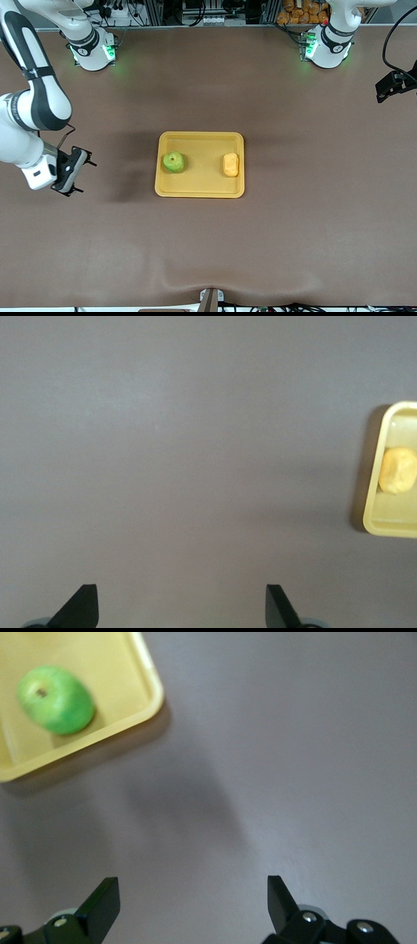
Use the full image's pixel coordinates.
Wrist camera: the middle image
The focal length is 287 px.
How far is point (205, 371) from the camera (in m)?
0.554
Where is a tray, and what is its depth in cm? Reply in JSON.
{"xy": [405, 528], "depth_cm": 58.2}
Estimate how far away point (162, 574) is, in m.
0.654
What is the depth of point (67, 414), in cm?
58.9
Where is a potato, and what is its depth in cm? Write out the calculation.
Position in the image: (399, 469)
Opposite edges: (395, 493), (403, 447)
Apparent size = √((403 − 395)² + (493 − 447)²) = 47 px
Actual size ≈ 8.8 cm
Distance = focal length × actual size / apparent size = 287 × 8.8 / 47 = 53.7 cm
